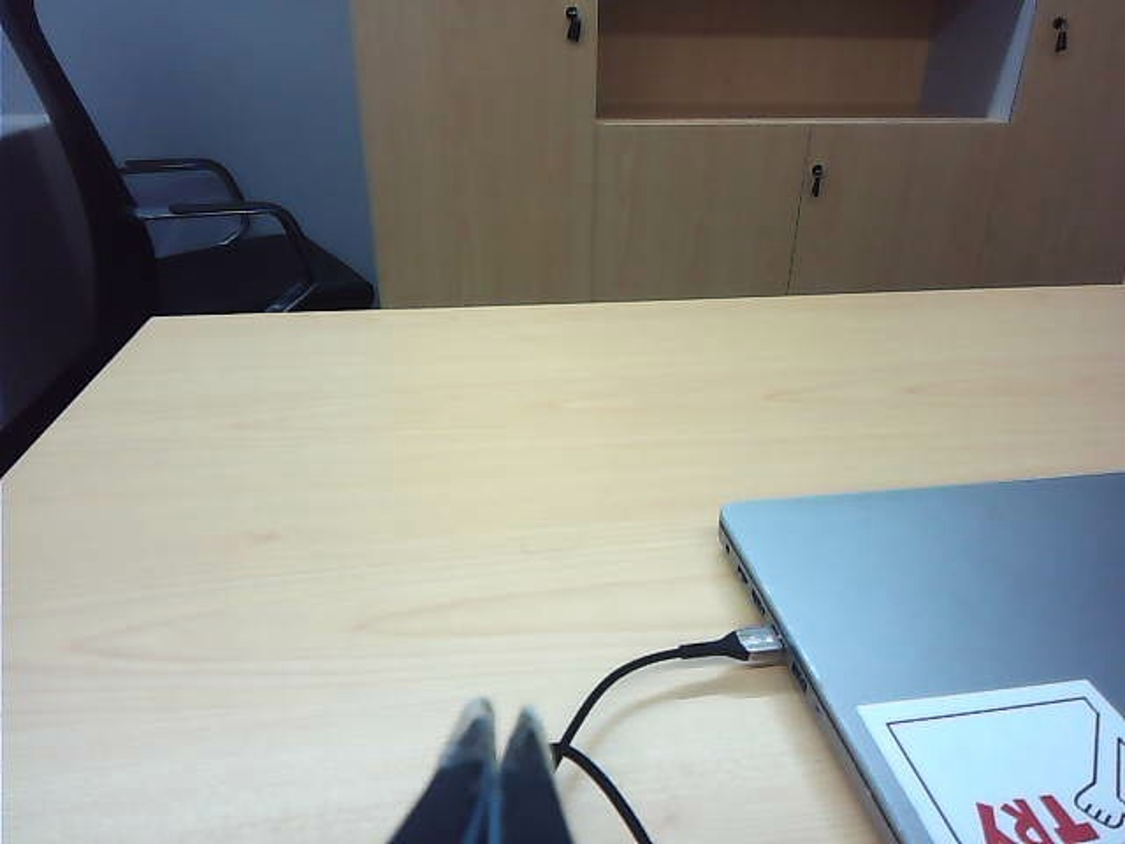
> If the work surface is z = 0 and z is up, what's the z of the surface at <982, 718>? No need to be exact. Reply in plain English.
It's 1 inch up.
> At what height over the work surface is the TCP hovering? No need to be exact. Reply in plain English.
I'd estimate 6 inches.
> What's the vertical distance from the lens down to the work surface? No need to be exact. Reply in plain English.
The camera is at 9 inches.
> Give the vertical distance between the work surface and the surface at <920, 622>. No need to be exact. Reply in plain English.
Its height is 1 inch.
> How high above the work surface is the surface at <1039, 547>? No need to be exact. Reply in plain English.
Its height is 1 inch.
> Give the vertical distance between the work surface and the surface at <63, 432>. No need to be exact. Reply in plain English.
Its height is 0 inches.
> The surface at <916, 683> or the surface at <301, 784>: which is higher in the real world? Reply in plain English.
It's the surface at <916, 683>.
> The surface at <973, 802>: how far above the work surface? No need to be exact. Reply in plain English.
It's 1 inch up.
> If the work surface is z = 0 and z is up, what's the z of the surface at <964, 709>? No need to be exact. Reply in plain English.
Its height is 1 inch.
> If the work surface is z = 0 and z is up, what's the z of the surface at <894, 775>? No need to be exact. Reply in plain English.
Its height is 1 inch.
